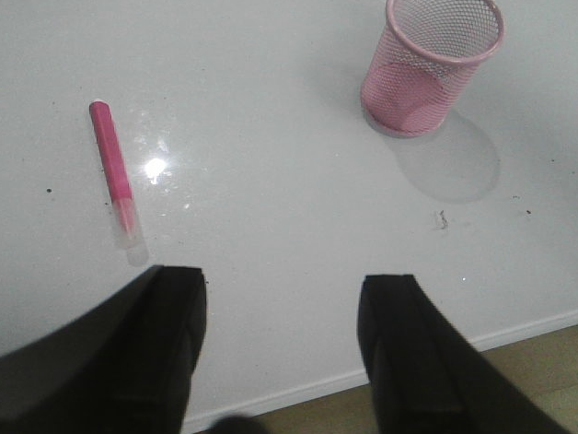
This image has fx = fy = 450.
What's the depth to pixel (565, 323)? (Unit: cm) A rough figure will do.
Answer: approx. 35 centimetres
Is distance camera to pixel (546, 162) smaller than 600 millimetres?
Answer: yep
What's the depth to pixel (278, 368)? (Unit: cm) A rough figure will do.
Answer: approx. 32 centimetres
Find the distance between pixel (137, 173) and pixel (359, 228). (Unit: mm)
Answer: approx. 185 millimetres
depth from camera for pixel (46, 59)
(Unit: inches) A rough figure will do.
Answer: approx. 16 inches
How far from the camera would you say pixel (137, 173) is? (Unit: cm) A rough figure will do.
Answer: approx. 37 centimetres
